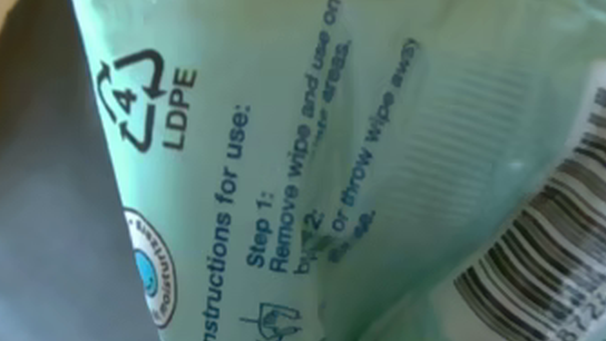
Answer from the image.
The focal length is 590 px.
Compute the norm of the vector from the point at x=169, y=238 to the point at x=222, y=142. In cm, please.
1.4 centimetres
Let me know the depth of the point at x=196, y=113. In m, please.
0.078 metres
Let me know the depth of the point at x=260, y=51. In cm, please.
7.8 centimetres
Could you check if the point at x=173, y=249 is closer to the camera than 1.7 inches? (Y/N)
N
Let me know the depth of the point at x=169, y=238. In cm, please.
7.6 centimetres
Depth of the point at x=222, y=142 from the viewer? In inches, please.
3.0 inches
